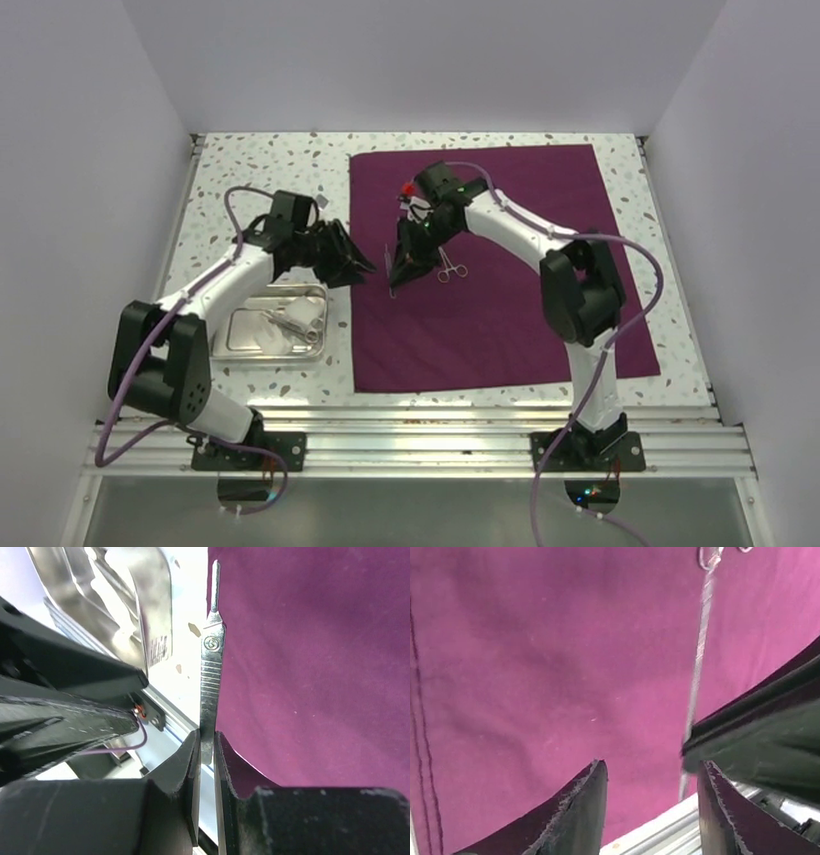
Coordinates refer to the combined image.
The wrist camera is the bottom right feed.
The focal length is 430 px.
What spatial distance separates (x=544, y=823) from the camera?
0.309ft

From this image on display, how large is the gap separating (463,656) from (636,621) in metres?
0.109

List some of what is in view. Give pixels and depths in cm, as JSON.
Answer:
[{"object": "instrument", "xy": [697, 662], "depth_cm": 33.8}]

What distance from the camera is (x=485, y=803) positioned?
258mm

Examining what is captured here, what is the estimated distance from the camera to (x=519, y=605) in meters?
0.213

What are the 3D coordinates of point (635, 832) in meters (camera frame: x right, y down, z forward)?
(0.019, 0.123, 0.405)

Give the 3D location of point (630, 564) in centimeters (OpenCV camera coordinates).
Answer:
(0.9, -7.9, 24.6)

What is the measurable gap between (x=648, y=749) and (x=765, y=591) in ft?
0.552

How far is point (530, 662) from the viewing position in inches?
9.14

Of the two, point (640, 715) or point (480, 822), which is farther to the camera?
point (640, 715)

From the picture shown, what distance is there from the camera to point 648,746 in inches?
13.50

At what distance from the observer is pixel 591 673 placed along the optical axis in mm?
265

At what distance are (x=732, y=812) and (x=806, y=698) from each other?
0.254ft

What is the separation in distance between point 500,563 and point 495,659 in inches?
1.84

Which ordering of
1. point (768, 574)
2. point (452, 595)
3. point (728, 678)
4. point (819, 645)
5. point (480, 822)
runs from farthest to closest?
point (728, 678)
point (768, 574)
point (480, 822)
point (452, 595)
point (819, 645)

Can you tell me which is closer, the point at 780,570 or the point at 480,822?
the point at 480,822

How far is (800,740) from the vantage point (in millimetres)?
162

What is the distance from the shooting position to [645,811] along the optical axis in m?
0.389
